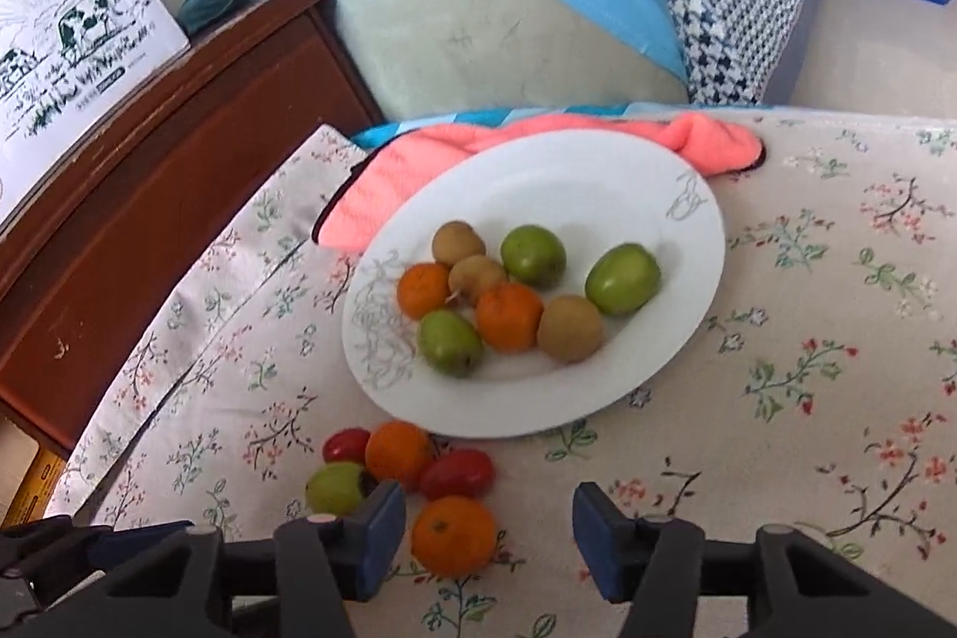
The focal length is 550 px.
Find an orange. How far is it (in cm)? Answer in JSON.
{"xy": [454, 534], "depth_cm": 18.9}
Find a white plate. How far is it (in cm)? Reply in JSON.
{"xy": [679, 222], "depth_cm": 24.9}
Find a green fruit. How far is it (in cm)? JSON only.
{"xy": [335, 489], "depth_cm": 22.4}
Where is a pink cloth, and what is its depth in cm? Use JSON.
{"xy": [419, 162], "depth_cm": 36.2}
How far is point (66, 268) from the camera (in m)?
0.325
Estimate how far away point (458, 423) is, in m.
0.233
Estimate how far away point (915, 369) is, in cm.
17.6
